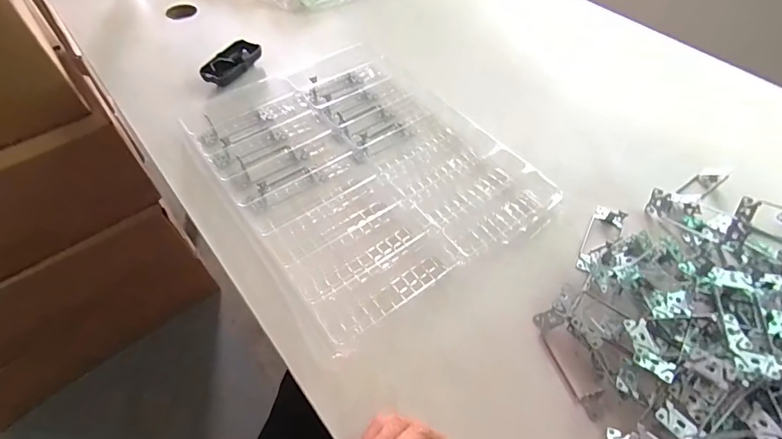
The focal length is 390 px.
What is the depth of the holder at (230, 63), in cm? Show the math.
Endpoints: (206, 82), (254, 43)
Real span ~ 10.2 cm
Span in pixels = sqrt((254 - 206)**2 + (82 - 43)**2) = 62 px
Distance from the camera = focal length * real span / span in pixels = 390 * 10.2 / 62 = 64.2 cm
